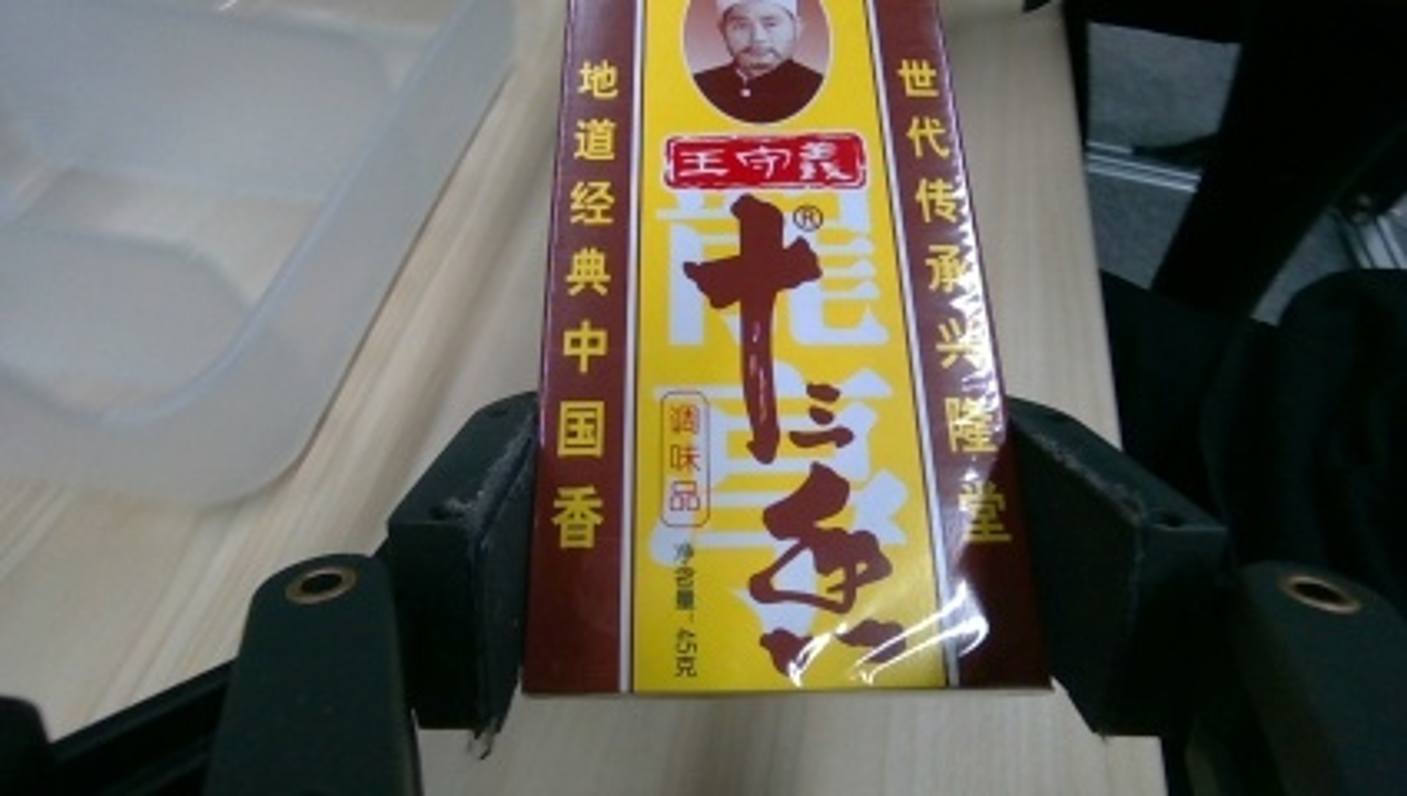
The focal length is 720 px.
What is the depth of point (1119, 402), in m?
0.307
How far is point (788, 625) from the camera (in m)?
0.074
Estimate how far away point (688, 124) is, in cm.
9.8
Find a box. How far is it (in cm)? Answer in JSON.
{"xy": [778, 535], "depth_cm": 7.7}
